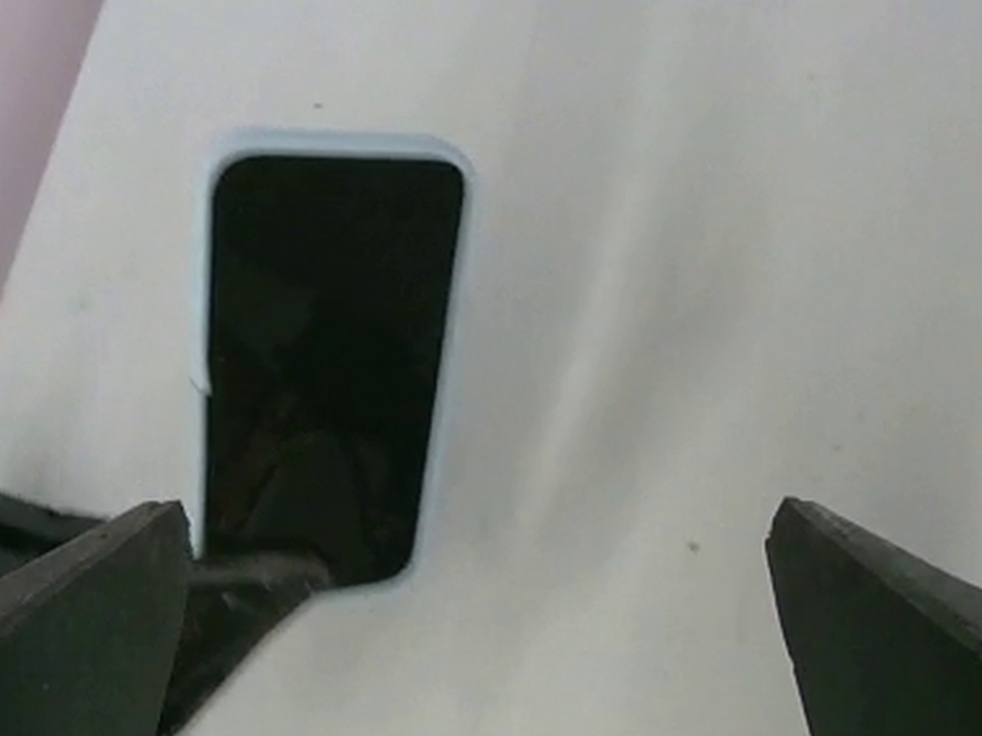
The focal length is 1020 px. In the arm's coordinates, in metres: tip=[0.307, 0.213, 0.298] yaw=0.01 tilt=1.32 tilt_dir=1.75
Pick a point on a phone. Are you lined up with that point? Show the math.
Phone: at (332, 228)
Where the gripper would land if lowered vertically: (900, 698)
Gap right in the picture ~ -0.081 m
Gap up in the picture ~ 0.106 m
Picture right, in the arm's axes = (cos(yaw), sin(yaw)) = (cos(0.01), sin(0.01)) = (1.000, 0.010)
Picture up, in the arm's axes = (-sin(yaw), cos(yaw)) = (-0.010, 1.000)
Move = gap right * picture right + gap up * picture up = -0.081 * (1.000, 0.010) + 0.106 * (-0.010, 1.000) = (-0.082, 0.105) m
Target = tip + move = (0.307, 0.213) + (-0.082, 0.105) = (0.225, 0.318) m
Distance to move = sqrt((-0.082)**2 + 0.105**2) = 0.133 m
Lined up (within 0.02 m)? 0.133 >= 0.02, so no
